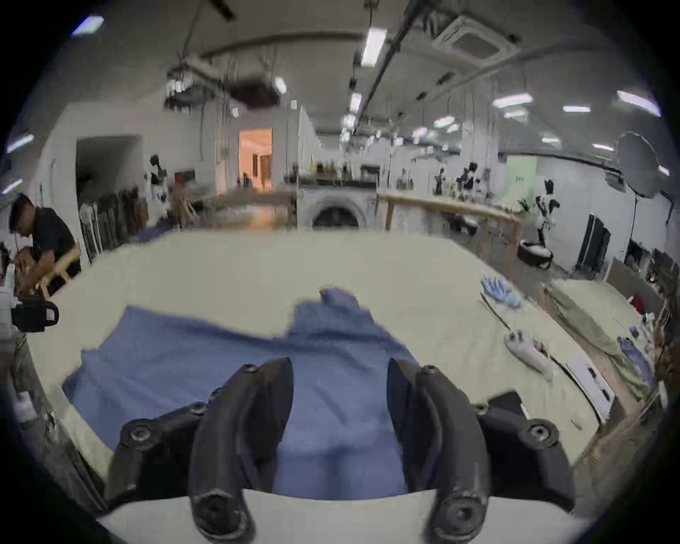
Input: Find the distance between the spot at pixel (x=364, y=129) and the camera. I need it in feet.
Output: 20.7
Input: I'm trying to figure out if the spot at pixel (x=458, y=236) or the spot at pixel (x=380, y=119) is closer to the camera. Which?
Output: spot at pixel (x=458, y=236)
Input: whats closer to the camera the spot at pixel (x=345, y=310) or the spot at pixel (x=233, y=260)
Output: spot at pixel (x=345, y=310)
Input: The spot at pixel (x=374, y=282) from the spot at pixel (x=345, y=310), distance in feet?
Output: 0.6
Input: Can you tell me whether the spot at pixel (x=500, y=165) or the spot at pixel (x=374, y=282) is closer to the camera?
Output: spot at pixel (x=374, y=282)
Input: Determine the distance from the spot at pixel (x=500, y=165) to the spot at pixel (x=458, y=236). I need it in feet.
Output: 12.8
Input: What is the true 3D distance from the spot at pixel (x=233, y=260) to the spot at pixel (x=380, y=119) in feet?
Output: 26.5
